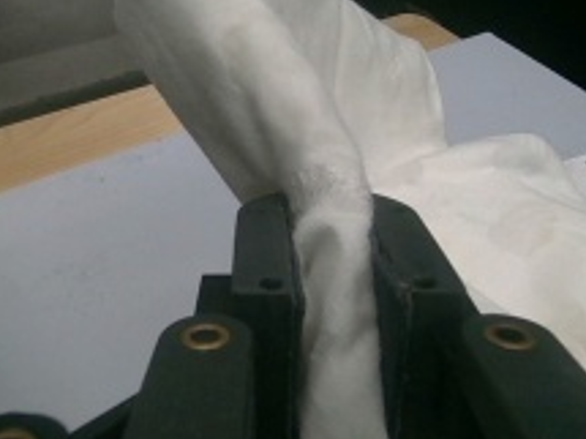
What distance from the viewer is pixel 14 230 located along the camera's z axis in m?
0.372

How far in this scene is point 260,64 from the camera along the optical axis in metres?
0.096

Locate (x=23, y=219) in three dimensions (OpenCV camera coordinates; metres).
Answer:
(-0.178, 0.000, 0.379)

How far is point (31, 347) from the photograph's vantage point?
1.040 feet

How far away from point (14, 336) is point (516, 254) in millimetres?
279

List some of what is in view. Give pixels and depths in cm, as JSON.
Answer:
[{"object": "cloth", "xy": [282, 88], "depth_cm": 9.7}]

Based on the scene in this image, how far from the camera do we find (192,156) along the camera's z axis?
1.455ft

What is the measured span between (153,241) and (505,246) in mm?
279

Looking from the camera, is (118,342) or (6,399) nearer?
(6,399)

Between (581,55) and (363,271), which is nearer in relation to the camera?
(363,271)

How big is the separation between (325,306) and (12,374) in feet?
0.891

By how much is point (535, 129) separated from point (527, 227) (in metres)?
0.422

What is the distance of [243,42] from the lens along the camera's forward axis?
0.096 meters

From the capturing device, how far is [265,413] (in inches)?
3.20

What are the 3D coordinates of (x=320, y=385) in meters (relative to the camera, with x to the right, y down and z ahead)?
(0.004, 0.024, 0.086)

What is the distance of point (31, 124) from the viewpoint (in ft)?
1.563

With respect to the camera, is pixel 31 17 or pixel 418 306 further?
pixel 31 17

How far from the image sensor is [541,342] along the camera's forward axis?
6.9cm
